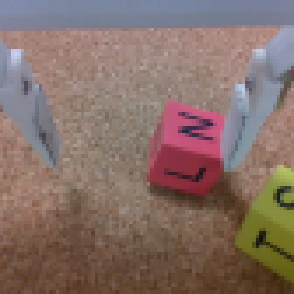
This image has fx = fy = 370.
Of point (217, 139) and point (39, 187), point (39, 187) is lower.
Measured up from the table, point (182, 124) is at 4.0 centimeters.
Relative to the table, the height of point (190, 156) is 3.4 centimeters.
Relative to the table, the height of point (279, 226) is 3.2 centimeters.
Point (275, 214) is 3.4 centimeters above the table.
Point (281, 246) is 2.1 centimeters above the table.
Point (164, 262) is 0.0 centimeters above the table.
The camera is 16.8 centimeters above the table.
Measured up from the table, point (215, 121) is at 3.8 centimeters.
